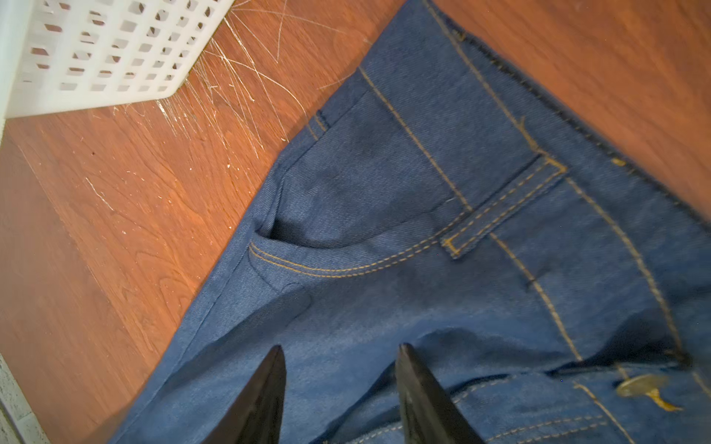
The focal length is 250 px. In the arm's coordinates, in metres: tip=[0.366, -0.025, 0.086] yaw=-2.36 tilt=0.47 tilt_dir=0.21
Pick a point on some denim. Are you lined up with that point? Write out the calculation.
Denim: pixel (448, 222)
Spot straight below the gripper: (384, 281)
Error right in the picture ≈ 0.034 m
Error up in the picture ≈ 0.038 m
Picture right, in the arm's axes = (cos(yaw), sin(yaw)) = (cos(-2.36), sin(-2.36)) = (-0.710, -0.704)
Picture up, in the arm's axes = (-sin(yaw), cos(yaw)) = (0.704, -0.710)
Move = error right · picture right + error up · picture up = 0.034 · (-0.710, -0.704) + 0.038 · (0.704, -0.710) = (0.003, -0.051) m
New position = tip + move = (0.366, -0.025) + (0.003, -0.051) = (0.369, -0.076) m
Distance to move = √(0.003² + (-0.051)²) = 0.051 m
Lined up (within 0.02 m)? 0.051 ≥ 0.02, so no
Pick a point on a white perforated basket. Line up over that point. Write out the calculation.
White perforated basket: pixel (107, 53)
Spot straight below the gripper: (384, 281)
Error right in the picture ≈ -0.138 m
Error up in the picture ≈ 0.121 m
Picture right, in the arm's axes = (cos(yaw), sin(yaw)) = (cos(-2.36), sin(-2.36)) = (-0.710, -0.704)
Picture up, in the arm's axes = (-sin(yaw), cos(yaw)) = (0.704, -0.710)
Move = error right · picture right + error up · picture up = -0.138 · (-0.710, -0.704) + 0.121 · (0.704, -0.710) = (0.183, 0.011) m
New position = tip + move = (0.366, -0.025) + (0.183, 0.011) = (0.549, -0.014) m
Distance to move = √(0.183² + 0.011²) = 0.183 m
Lined up before the move (within 0.02 m)? 0.183 ≥ 0.02, so no
